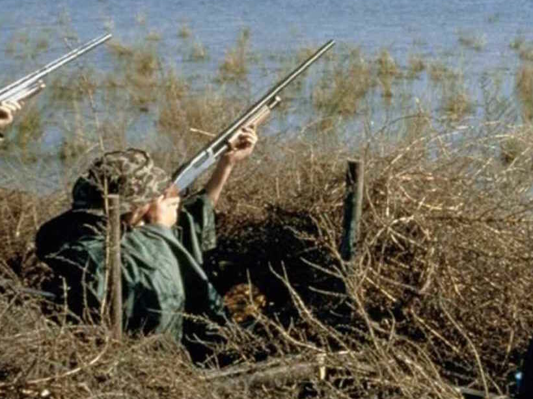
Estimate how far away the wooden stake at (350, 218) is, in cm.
538.3
